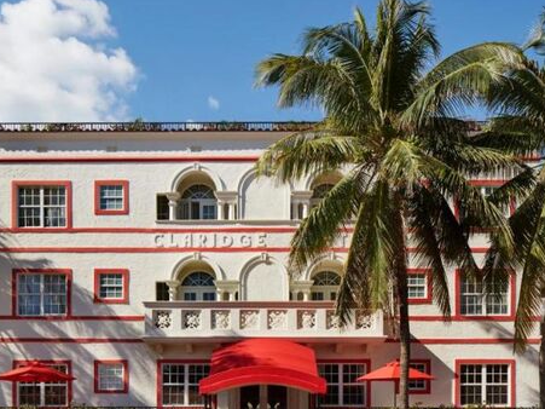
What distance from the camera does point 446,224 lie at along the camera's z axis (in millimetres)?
22373

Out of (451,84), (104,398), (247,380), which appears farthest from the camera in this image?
(104,398)

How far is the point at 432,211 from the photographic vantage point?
22.4 m

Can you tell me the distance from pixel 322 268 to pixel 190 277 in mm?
4620

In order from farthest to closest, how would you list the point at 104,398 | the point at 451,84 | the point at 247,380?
the point at 104,398
the point at 247,380
the point at 451,84

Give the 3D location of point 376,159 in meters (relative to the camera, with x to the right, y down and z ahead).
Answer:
(2.60, -1.13, 22.15)

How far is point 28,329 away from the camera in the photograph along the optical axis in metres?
29.9

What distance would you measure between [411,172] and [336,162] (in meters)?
2.99

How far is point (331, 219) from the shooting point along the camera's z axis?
2154 centimetres

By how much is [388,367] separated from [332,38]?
10541mm

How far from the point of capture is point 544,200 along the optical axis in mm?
22636

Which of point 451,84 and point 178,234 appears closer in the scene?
point 451,84

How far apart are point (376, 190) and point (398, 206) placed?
2.48 feet

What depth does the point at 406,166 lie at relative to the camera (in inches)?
770

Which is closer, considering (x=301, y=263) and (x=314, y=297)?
(x=301, y=263)

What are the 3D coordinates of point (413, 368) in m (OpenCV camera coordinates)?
(4.72, 5.47, 29.43)

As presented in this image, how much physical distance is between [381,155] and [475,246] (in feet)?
31.3

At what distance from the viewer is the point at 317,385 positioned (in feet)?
79.8

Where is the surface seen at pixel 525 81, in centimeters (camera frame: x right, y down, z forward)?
(643, -312, 2258)

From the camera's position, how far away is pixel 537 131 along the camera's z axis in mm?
22959

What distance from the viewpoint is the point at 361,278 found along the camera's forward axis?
22258 mm

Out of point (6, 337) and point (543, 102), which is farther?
point (6, 337)

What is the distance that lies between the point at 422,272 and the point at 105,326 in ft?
35.8
